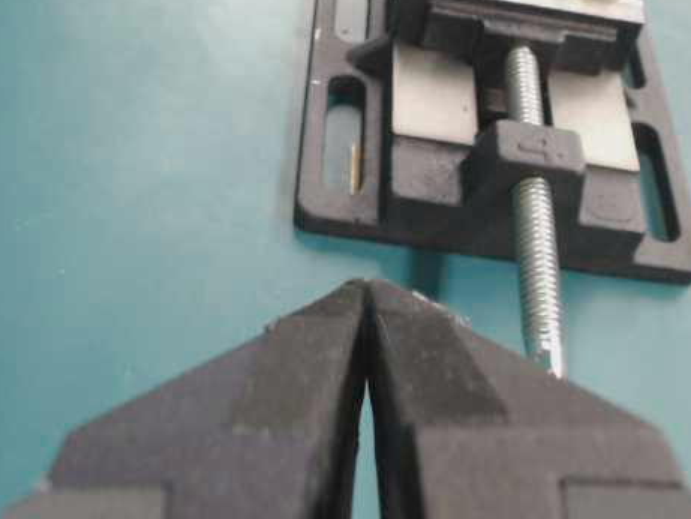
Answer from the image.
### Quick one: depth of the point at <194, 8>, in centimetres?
44.3

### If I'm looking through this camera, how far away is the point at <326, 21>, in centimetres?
44.1

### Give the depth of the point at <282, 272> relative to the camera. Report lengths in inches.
13.9

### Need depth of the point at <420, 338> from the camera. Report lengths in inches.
4.5

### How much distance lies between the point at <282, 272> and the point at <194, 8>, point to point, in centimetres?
15.8

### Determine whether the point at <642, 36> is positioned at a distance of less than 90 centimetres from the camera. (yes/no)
yes

